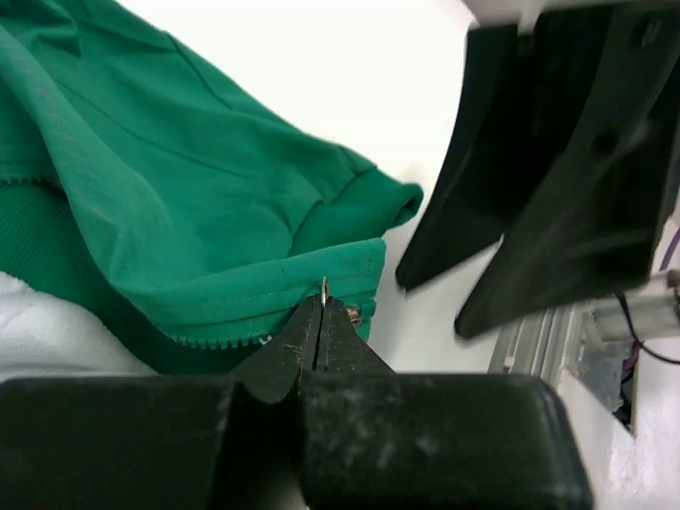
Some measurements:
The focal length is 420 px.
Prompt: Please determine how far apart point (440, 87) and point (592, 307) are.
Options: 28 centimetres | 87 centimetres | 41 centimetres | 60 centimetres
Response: 28 centimetres

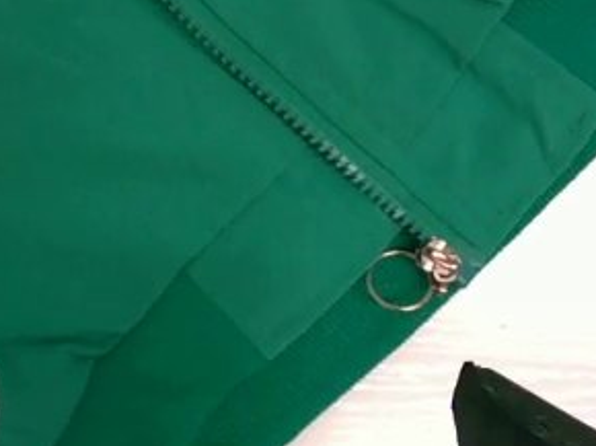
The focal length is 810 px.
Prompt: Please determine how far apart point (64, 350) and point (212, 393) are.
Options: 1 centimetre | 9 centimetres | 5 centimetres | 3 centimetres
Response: 5 centimetres

